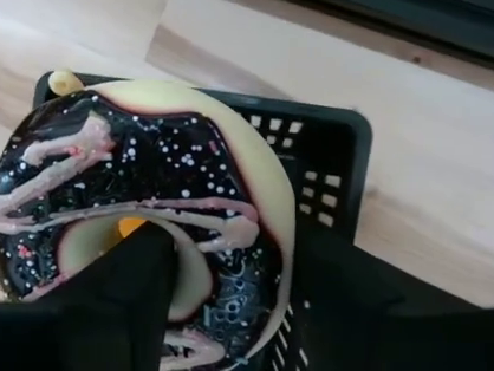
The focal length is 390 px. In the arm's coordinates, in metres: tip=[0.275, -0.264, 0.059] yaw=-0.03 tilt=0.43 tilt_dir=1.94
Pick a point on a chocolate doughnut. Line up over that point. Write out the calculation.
Chocolate doughnut: at (138, 199)
Spot straight below the gripper: (228, 226)
Error right in the image ≈ -0.018 m
Error up in the image ≈ 0.009 m
Image right, in the arm's axes = (cos(yaw), sin(yaw)) = (cos(-0.03), sin(-0.03)) = (1.000, -0.030)
Image up, in the arm's axes = (-sin(yaw), cos(yaw)) = (0.030, 1.000)
Move = error right · image right + error up · image up = -0.018 · (1.000, -0.030) + 0.009 · (0.030, 1.000) = (-0.018, 0.010) m
Target = tip + move = (0.275, -0.264) + (-0.018, 0.010) = (0.257, -0.254) m
Length of the move = √((-0.018)² + 0.010²) = 0.021 m
Lined up before moving (within 0.02 m)? 0.021 ≥ 0.02, so no
